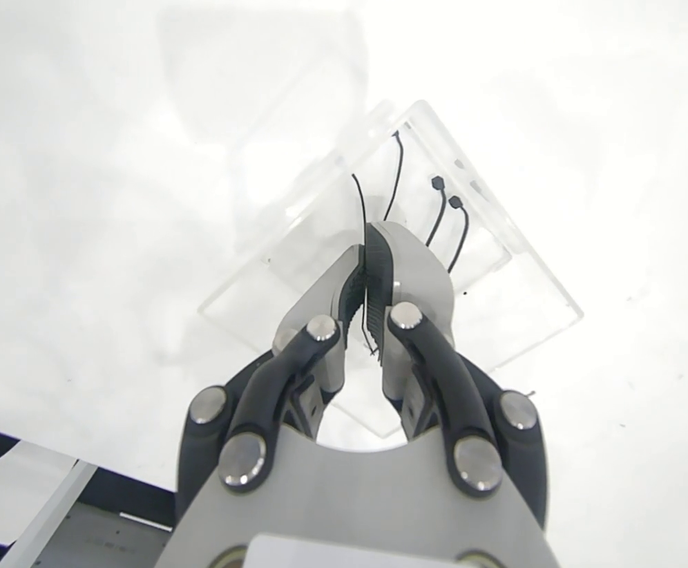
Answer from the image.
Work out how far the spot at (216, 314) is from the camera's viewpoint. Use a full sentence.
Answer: The spot at (216, 314) is at a depth of 6.2 inches.
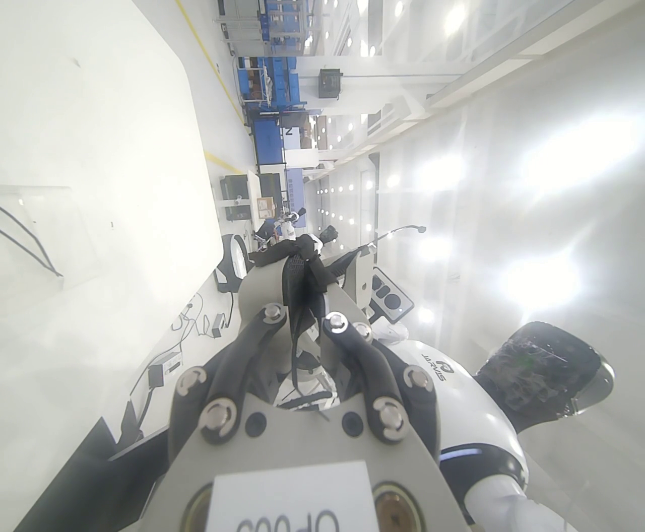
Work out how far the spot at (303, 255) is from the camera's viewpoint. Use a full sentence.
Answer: The spot at (303, 255) is at a depth of 5.2 inches.
